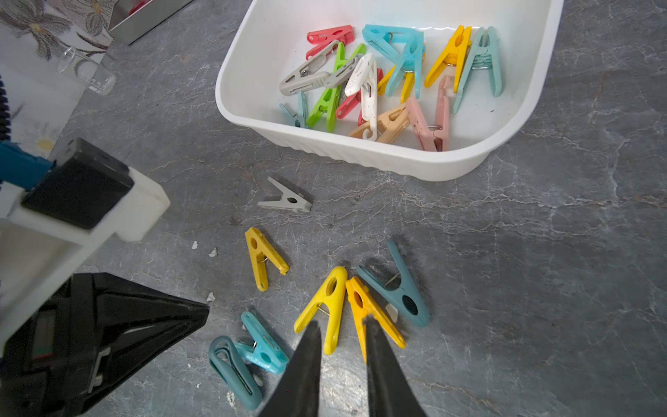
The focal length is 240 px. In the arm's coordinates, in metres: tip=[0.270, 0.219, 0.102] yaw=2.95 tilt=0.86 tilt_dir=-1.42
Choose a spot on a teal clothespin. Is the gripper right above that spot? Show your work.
Teal clothespin: pixel (404, 297)
Where the gripper would land: (380, 317)
Offset right in the image ≈ 0.018 m
Offset up in the image ≈ 0.013 m
Image right, in the arm's axes = (cos(yaw), sin(yaw)) = (cos(2.95), sin(2.95)) = (-0.982, 0.190)
Image up, in the arm's axes = (-sin(yaw), cos(yaw)) = (-0.190, -0.982)
Move = offset right × image right + offset up × image up = 0.018 × (-0.982, 0.190) + 0.013 × (-0.190, -0.982) = (-0.020, -0.009) m
Goal = tip + move = (0.270, 0.219) + (-0.020, -0.009) = (0.250, 0.210) m
Distance to move = √((-0.020)² + (-0.009)²) = 0.022 m
Lined up (within 0.02 m)? 0.022 ≥ 0.02, so no
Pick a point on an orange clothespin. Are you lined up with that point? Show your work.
Orange clothespin: pixel (364, 306)
Where the gripper would land: (380, 317)
Offset right in the image ≈ -0.010 m
Offset up in the image ≈ 0.006 m
Image right, in the arm's axes = (cos(yaw), sin(yaw)) = (cos(2.95), sin(2.95)) = (-0.982, 0.190)
Image up, in the arm's axes = (-sin(yaw), cos(yaw)) = (-0.190, -0.982)
Move = offset right × image right + offset up × image up = -0.010 × (-0.982, 0.190) + 0.006 × (-0.190, -0.982) = (0.009, -0.008) m
Goal = tip + move = (0.270, 0.219) + (0.009, -0.008) = (0.279, 0.211) m
Distance to move = √(0.009² + (-0.008)²) = 0.012 m
Lined up (within 0.02 m)? 0.012 < 0.02, so yes
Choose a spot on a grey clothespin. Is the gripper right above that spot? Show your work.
Grey clothespin: pixel (293, 202)
Where the gripper would land: (380, 317)
Offset right in the image ≈ -0.080 m
Offset up in the image ≈ 0.090 m
Image right, in the arm's axes = (cos(yaw), sin(yaw)) = (cos(2.95), sin(2.95)) = (-0.982, 0.190)
Image up, in the arm's axes = (-sin(yaw), cos(yaw)) = (-0.190, -0.982)
Move = offset right × image right + offset up × image up = -0.080 × (-0.982, 0.190) + 0.090 × (-0.190, -0.982) = (0.061, -0.104) m
Goal = tip + move = (0.270, 0.219) + (0.061, -0.104) = (0.331, 0.115) m
Distance to move = √(0.061² + (-0.104)²) = 0.121 m
Lined up (within 0.02 m)? 0.121 ≥ 0.02, so no
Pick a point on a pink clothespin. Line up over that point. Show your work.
Pink clothespin: pixel (434, 139)
Where the gripper would land: (380, 317)
Offset right in the image ≈ 0.049 m
Offset up in the image ≈ 0.119 m
Image right, in the arm's axes = (cos(yaw), sin(yaw)) = (cos(2.95), sin(2.95)) = (-0.982, 0.190)
Image up, in the arm's axes = (-sin(yaw), cos(yaw)) = (-0.190, -0.982)
Move = offset right × image right + offset up × image up = 0.049 × (-0.982, 0.190) + 0.119 × (-0.190, -0.982) = (-0.071, -0.108) m
Goal = tip + move = (0.270, 0.219) + (-0.071, -0.108) = (0.199, 0.111) m
Distance to move = √((-0.071)² + (-0.108)²) = 0.129 m
Lined up already (within 0.02 m)? 0.129 ≥ 0.02, so no
